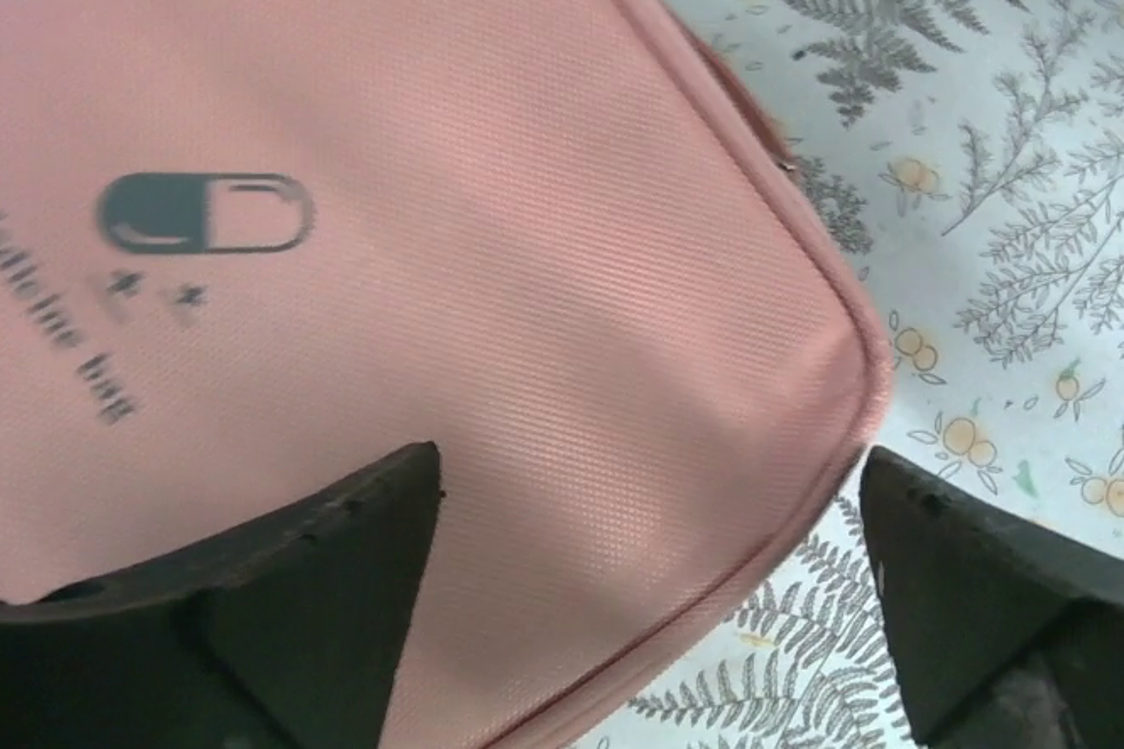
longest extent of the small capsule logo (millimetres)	43
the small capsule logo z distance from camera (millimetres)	148
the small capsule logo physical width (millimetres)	17
